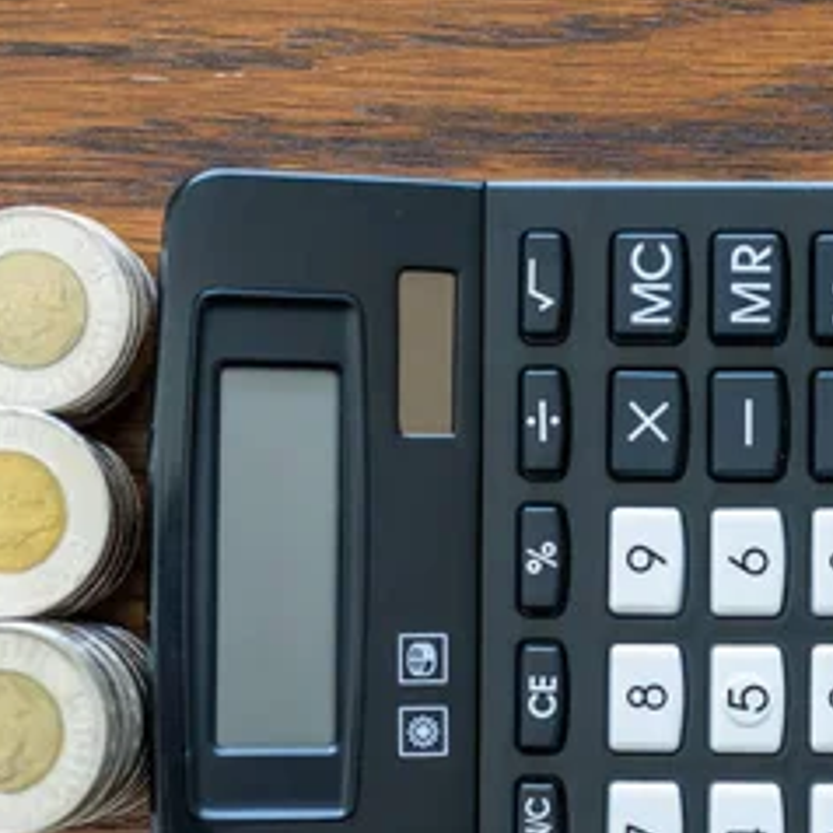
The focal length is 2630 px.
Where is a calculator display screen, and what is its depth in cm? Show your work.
Position in the image: (278, 558)
Edges: (274, 747), (281, 369)
Apparent span = √((281 - 274)² + (747 - 369)²) = 378 px
Real span ≈ 5.1 cm
Depth = focal length · real span / apparent span = 2630 · 5.1 / 378 = 35.5 cm
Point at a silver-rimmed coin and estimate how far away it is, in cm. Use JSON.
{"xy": [15, 733], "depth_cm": 34.0}
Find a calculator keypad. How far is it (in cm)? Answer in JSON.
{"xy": [771, 565], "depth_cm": 35.4}
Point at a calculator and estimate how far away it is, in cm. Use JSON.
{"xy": [607, 565], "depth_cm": 35.6}
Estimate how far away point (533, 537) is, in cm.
35.6
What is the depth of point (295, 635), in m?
0.35
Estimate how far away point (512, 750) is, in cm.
35.7
